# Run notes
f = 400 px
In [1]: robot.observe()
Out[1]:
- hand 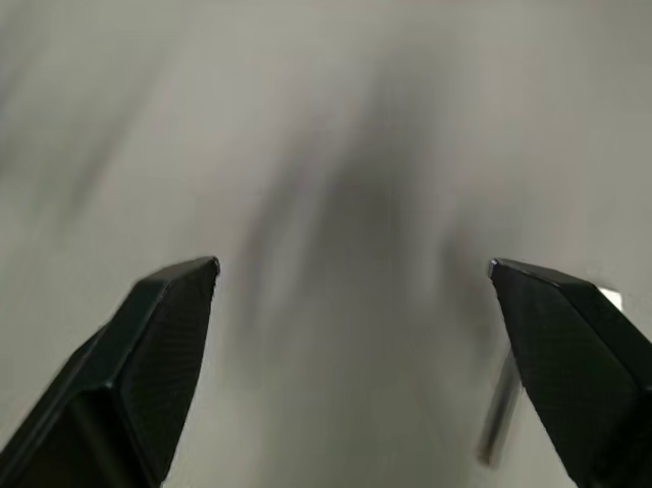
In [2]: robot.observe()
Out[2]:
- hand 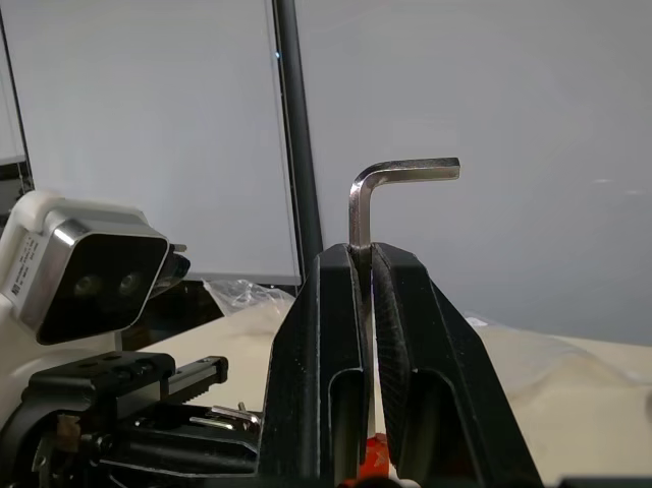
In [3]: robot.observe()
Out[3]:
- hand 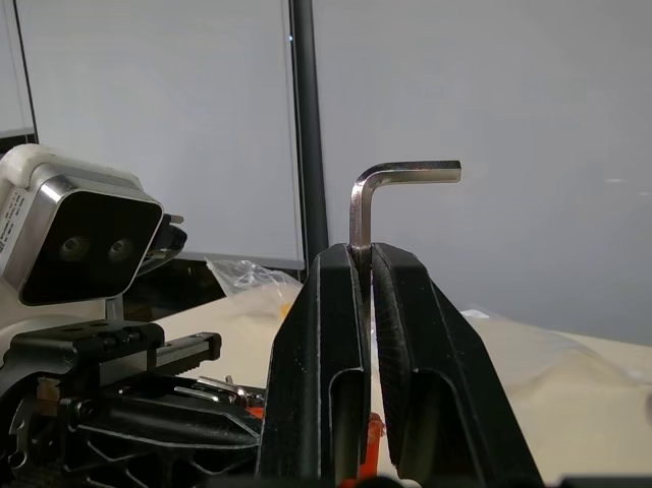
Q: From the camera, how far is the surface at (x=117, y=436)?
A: It's about 96 millimeters away.
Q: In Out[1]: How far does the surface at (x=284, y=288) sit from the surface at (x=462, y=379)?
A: My estimate is 73 millimeters.
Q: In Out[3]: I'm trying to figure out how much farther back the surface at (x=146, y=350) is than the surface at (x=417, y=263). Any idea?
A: The surface at (x=146, y=350) is 54 millimeters farther back.
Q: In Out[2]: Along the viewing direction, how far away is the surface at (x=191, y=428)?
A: Depth: 117 millimeters.
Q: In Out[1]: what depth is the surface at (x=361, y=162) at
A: The camera is 176 millimeters from the surface at (x=361, y=162).
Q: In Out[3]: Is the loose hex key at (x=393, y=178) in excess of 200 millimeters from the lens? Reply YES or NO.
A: NO
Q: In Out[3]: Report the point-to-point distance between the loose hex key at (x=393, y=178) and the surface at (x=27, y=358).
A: ~110 millimeters
